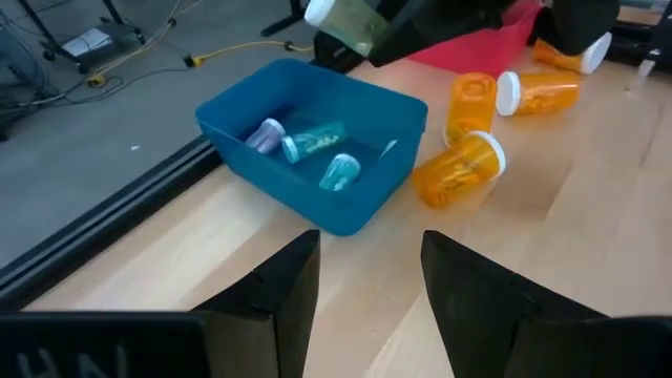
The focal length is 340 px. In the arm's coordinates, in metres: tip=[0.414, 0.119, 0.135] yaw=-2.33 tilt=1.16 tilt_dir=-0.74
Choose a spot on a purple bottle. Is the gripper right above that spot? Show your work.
Purple bottle: at (263, 133)
Going straight down, the gripper lands: below the image
Error right in the image ≈ -0.096 m
Error up in the image ≈ 0.233 m
Image right, in the arm's axes = (cos(yaw), sin(yaw)) = (cos(-2.33), sin(-2.33)) = (-0.688, -0.725)
Image up, in the arm's axes = (-sin(yaw), cos(yaw)) = (0.725, -0.688)
Move = error right × image right + error up × image up = -0.096 × (-0.688, -0.725) + 0.233 × (0.725, -0.688) = (0.235, -0.091) m
Goal = tip + move = (0.414, 0.119) + (0.235, -0.091) = (0.649, 0.028) m
Length of the move = √(0.235² + (-0.091)²) = 0.252 m
Lined up (within 0.02 m)? 0.252 ≥ 0.02, so no
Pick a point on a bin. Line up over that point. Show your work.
Bin: at (361, 205)
Going straight down, the gripper lands: below the image
Error right in the image ≈ 0.002 m
Error up in the image ≈ 0.117 m
Image right, in the arm's axes = (cos(yaw), sin(yaw)) = (cos(-2.33), sin(-2.33)) = (-0.688, -0.725)
Image up, in the arm's axes = (-sin(yaw), cos(yaw)) = (0.725, -0.688)
Move = error right × image right + error up × image up = 0.002 × (-0.688, -0.725) + 0.117 × (0.725, -0.688) = (0.083, -0.082) m
Goal = tip + move = (0.414, 0.119) + (0.083, -0.082) = (0.497, 0.037) m
Length of the move = √(0.083² + (-0.082)²) = 0.117 m
Lined up to begin with (within 0.02 m)? 0.117 ≥ 0.02, so no
